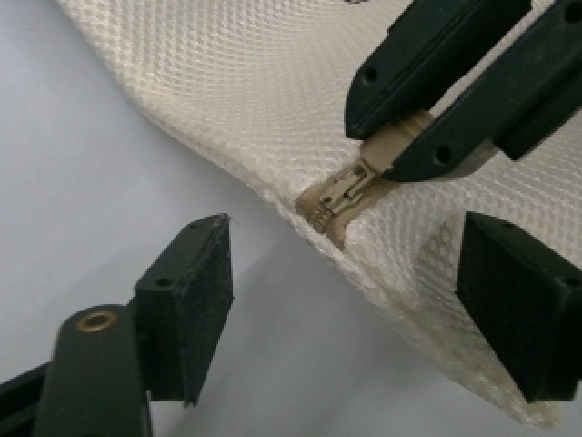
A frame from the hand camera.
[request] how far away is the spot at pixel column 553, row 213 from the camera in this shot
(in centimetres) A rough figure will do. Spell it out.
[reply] fourteen centimetres
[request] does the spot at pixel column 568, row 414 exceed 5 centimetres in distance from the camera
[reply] yep
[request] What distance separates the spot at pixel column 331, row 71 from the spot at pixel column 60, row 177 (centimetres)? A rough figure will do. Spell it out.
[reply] eleven centimetres
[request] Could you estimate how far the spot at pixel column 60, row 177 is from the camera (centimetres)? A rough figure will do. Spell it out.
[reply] fourteen centimetres
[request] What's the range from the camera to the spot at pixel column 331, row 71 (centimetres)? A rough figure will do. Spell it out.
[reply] sixteen centimetres
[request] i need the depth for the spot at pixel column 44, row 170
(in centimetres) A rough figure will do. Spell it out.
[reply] fourteen centimetres
